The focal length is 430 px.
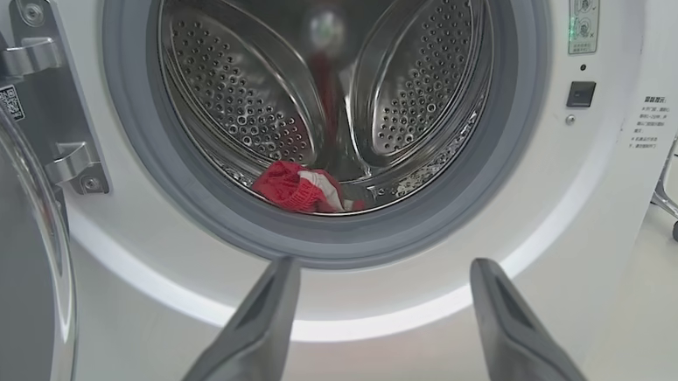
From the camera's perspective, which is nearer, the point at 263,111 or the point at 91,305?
the point at 91,305

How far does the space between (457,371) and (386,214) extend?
196mm

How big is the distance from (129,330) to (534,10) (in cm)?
41.4

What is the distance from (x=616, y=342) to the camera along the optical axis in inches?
26.04

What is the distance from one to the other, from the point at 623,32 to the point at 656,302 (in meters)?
0.694

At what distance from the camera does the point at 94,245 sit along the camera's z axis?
0.352 metres

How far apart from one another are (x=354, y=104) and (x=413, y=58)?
0.370 feet

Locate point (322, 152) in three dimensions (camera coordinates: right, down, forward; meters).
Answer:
(-0.025, -0.060, 0.717)

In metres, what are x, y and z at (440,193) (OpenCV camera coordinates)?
(0.093, 0.003, 0.382)

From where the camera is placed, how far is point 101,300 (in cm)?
36.6

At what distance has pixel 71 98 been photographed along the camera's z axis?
31.3 centimetres

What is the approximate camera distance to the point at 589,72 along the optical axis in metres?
0.318

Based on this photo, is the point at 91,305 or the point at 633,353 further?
the point at 633,353

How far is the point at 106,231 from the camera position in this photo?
35.9 centimetres

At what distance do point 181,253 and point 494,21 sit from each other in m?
0.316

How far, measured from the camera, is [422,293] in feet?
1.322

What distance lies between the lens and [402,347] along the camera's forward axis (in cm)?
41.2

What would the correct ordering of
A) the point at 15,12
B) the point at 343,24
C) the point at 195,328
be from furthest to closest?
1. the point at 343,24
2. the point at 195,328
3. the point at 15,12

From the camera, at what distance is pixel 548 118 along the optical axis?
33.4cm

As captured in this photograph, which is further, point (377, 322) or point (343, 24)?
point (343, 24)

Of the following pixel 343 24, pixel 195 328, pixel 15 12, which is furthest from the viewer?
pixel 343 24

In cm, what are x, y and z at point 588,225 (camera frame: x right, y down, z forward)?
(22.7, 3.2, 36.2)

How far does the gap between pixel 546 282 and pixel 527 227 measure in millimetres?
62
